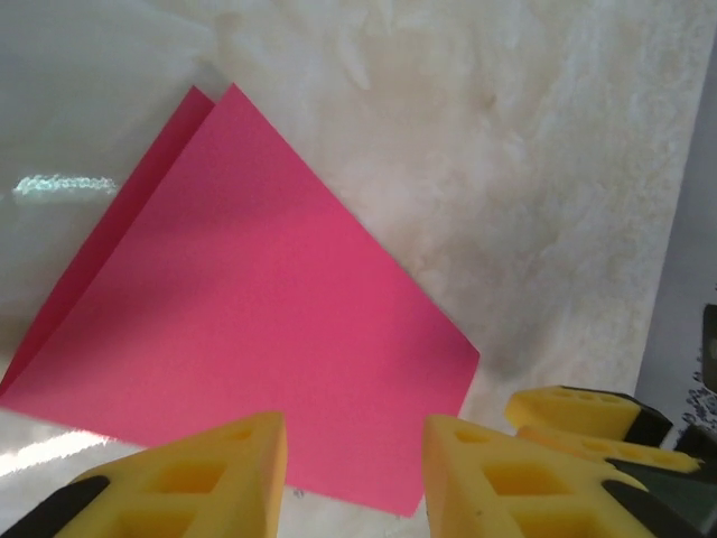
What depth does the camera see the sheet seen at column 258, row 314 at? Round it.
0.14 metres
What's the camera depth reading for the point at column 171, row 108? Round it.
0.12 metres
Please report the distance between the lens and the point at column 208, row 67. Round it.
0.12 metres
